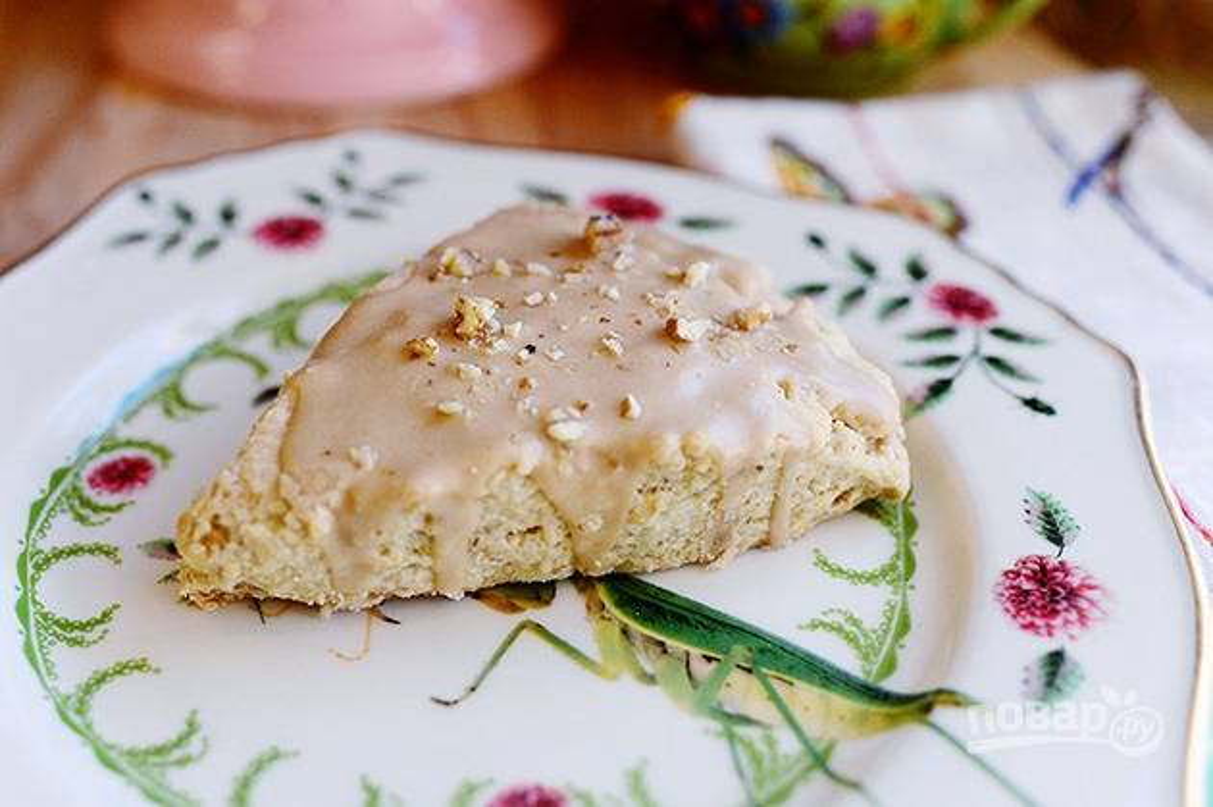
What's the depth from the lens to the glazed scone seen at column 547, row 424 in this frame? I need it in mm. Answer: The glazed scone seen at column 547, row 424 sits about 326 mm away.
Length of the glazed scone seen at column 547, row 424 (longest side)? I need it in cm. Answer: About 11.0 cm.
